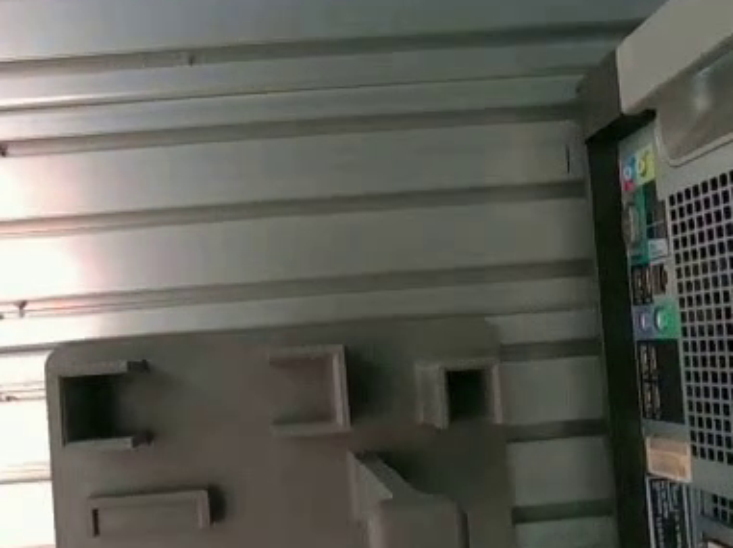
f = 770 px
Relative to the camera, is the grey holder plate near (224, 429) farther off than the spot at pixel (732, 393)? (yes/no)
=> Yes
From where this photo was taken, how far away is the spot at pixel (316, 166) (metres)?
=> 0.379 metres
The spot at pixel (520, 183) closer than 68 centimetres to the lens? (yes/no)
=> Yes
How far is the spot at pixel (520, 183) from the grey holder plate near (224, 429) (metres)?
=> 0.189 metres
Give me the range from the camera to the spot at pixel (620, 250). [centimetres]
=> 37.3 centimetres
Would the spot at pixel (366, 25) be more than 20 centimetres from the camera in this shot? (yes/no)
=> Yes
